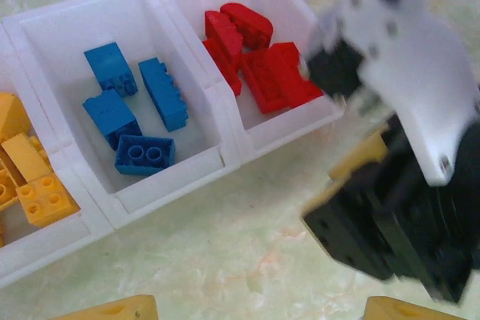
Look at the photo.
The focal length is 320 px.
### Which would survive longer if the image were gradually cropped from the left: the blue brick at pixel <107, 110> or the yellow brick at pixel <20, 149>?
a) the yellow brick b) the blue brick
b

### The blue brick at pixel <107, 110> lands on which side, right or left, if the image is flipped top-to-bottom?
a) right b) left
b

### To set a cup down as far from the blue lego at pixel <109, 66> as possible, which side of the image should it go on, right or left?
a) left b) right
b

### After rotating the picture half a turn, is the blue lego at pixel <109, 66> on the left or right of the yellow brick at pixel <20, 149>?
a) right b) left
b

